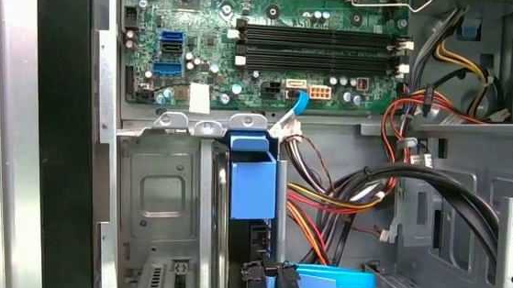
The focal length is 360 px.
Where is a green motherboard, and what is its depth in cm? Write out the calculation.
Pixel: (236, 8)
Edge pixels: (124, 17), (407, 17)
Apparent span = 407 − 124 = 283 px
Actual span ≈ 24.6 cm
Depth = focal length × actual span / apparent span = 360 × 24.6 / 283 = 31.3 cm
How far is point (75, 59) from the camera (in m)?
0.14
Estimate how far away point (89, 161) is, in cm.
14.1
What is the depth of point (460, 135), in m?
0.27
